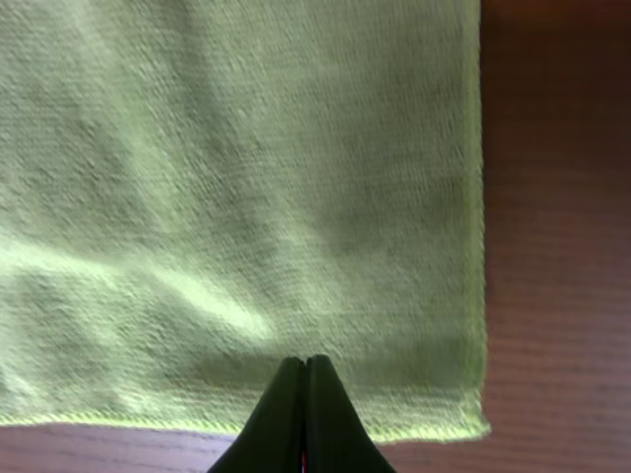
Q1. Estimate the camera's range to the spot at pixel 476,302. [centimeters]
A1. approximately 12.9 cm

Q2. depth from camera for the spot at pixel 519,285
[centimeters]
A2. approximately 12.9 cm

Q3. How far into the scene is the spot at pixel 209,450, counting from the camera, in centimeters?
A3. approximately 14.9 cm

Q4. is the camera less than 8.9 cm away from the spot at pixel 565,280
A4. no

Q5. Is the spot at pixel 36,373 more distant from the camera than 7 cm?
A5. yes

